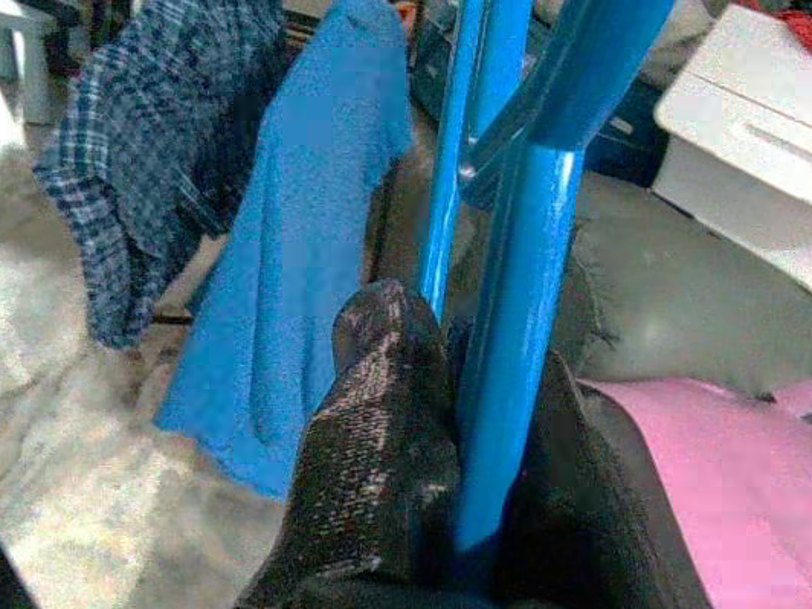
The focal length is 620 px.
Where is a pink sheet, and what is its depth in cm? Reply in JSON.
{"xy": [768, 498], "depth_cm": 65.4}
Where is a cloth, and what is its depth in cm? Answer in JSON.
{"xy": [252, 377], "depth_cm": 62.8}
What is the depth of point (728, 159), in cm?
82.6
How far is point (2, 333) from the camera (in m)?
1.037
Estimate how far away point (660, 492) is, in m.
0.620
